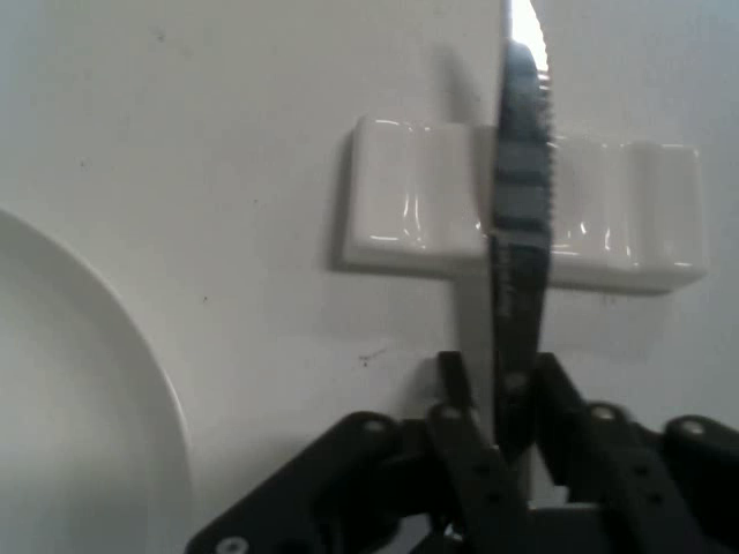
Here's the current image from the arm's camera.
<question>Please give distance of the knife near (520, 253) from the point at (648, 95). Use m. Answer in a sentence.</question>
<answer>I'd say 0.08 metres.</answer>
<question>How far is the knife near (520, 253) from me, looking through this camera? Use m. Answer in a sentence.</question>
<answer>The camera is 0.18 metres from the knife near (520, 253).</answer>
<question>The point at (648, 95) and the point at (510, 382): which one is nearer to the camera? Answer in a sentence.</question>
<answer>The point at (510, 382) sits closer.</answer>
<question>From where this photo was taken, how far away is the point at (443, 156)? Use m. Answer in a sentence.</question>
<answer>I'd estimate 0.19 metres.</answer>
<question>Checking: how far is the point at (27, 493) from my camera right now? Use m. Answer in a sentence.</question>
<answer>The camera is 0.18 metres from the point at (27, 493).</answer>
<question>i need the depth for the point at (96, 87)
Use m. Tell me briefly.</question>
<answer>Maybe 0.21 metres.</answer>
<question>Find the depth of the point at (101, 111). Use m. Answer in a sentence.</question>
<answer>The point at (101, 111) sits about 0.20 metres away.</answer>
